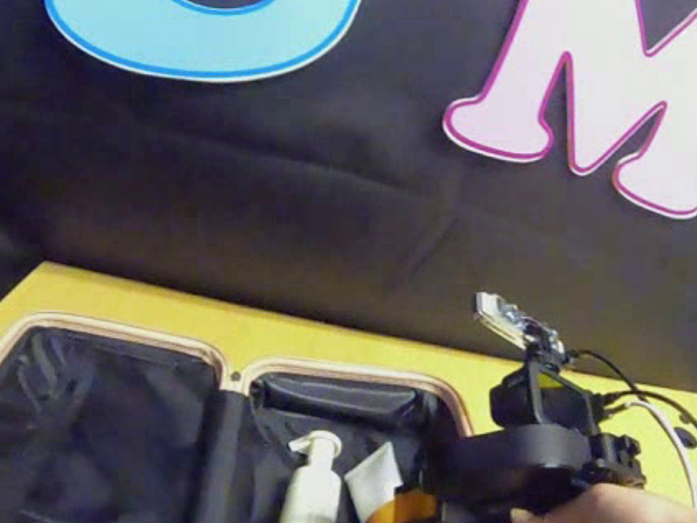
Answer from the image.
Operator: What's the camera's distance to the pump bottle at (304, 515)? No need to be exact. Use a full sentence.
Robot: The image puts the pump bottle at (304, 515) at a depth of 38 cm.
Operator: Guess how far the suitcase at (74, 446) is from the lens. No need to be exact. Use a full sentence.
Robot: The estimated depth of the suitcase at (74, 446) from the camera is 36 cm.
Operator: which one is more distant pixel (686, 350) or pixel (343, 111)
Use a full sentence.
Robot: Comparing pixel (343, 111) and pixel (686, 350), the more distant object is pixel (686, 350).
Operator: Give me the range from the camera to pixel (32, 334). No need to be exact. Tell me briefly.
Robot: In camera coordinates, pixel (32, 334) has a depth of 45 cm.
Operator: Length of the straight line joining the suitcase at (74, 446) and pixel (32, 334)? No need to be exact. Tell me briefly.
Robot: From the suitcase at (74, 446) to pixel (32, 334) it is 16 cm.
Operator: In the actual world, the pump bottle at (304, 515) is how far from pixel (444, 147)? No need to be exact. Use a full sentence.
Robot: The pump bottle at (304, 515) and pixel (444, 147) sit about 41 cm from each other.
